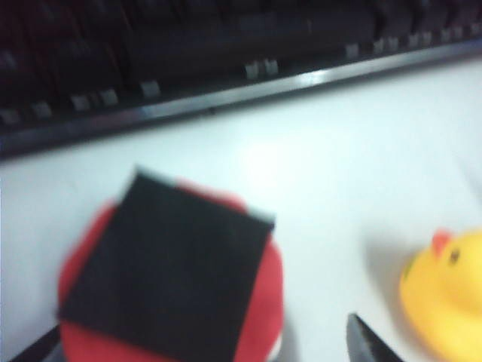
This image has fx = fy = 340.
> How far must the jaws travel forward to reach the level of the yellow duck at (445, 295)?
Looks like 18 mm.
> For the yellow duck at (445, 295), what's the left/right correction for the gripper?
About 75 mm to the right, I think.
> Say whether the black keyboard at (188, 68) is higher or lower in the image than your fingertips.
In the image, the black keyboard at (188, 68) appears higher than the fingertips.
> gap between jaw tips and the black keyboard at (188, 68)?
About 91 mm straight-line.
